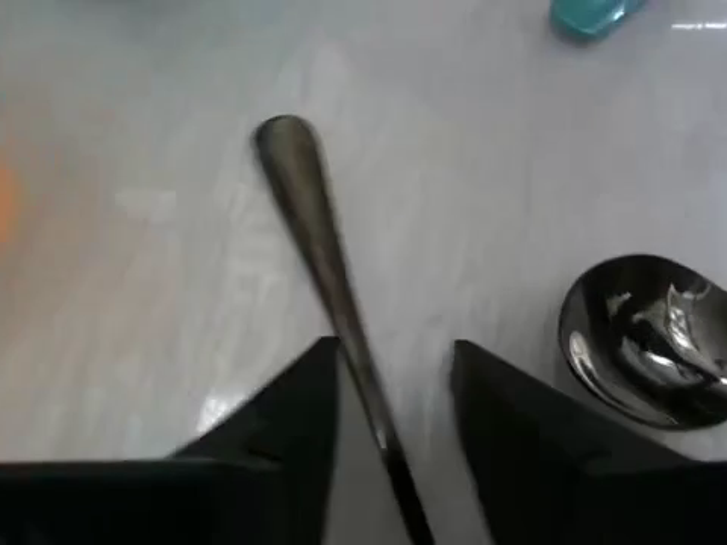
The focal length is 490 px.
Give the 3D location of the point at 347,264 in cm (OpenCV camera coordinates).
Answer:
(-0.4, -0.2, 10.7)

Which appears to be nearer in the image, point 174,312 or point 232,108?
point 174,312

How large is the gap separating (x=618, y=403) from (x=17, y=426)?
11.3 centimetres

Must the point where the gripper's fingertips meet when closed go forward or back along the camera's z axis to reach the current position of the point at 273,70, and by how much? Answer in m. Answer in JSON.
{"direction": "forward", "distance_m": 0.019}

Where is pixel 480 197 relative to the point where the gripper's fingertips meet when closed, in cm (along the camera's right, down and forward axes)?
(2.0, -3.7, 0.5)

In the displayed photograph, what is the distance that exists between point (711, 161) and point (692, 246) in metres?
0.025

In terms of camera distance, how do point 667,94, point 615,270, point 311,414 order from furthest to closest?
point 667,94, point 615,270, point 311,414

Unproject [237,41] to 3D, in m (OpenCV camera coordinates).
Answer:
(-0.034, -0.062, 0.130)

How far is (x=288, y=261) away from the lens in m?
0.108

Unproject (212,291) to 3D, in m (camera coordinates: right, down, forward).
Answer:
(-0.033, 0.004, 0.105)

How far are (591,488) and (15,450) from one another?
0.102m

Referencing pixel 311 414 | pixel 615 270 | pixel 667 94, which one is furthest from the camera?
pixel 667 94

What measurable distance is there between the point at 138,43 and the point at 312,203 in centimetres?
6.3

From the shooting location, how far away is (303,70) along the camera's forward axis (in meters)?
0.127

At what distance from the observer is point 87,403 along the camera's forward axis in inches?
3.75

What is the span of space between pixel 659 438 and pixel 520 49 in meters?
0.094

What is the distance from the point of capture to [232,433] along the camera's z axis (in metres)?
0.064

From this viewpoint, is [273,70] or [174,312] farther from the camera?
[273,70]

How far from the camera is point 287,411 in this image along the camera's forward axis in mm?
71

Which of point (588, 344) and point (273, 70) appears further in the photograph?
point (273, 70)

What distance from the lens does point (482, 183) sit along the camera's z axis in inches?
4.54

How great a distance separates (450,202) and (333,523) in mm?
72

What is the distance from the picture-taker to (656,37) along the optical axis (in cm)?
12.6

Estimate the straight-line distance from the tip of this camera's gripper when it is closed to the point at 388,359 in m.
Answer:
0.010

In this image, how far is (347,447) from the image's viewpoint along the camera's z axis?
95mm

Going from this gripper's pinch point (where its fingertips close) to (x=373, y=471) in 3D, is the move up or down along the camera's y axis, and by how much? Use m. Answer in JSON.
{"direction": "down", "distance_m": 0.019}

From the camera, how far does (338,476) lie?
0.306ft
